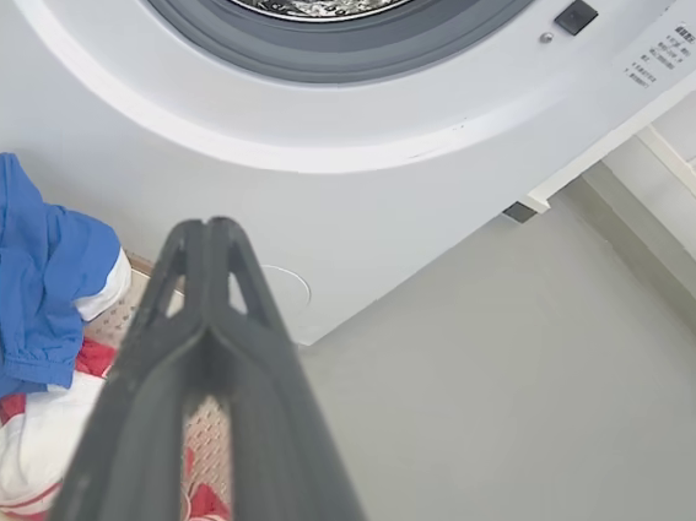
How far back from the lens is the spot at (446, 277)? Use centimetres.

About 112.8 centimetres.

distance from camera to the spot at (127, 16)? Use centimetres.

About 41.9 centimetres.

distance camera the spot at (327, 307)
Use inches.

About 27.1 inches.

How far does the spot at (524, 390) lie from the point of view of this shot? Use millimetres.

About 1085 millimetres.

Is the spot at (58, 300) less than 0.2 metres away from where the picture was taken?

No.

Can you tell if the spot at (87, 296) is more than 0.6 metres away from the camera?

No.

